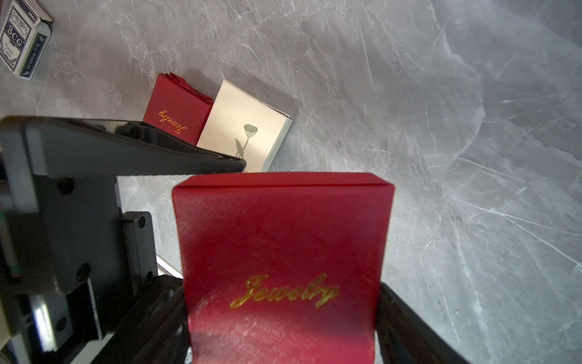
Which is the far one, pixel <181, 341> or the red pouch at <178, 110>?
the red pouch at <178, 110>
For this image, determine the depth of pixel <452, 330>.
23.8 centimeters
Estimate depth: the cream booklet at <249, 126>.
23.1 centimeters
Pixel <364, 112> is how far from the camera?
23.6 centimeters
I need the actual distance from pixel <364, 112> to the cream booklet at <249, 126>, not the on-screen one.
13.3 centimeters
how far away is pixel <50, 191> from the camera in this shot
8.3 centimeters
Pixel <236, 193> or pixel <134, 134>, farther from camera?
pixel <134, 134>
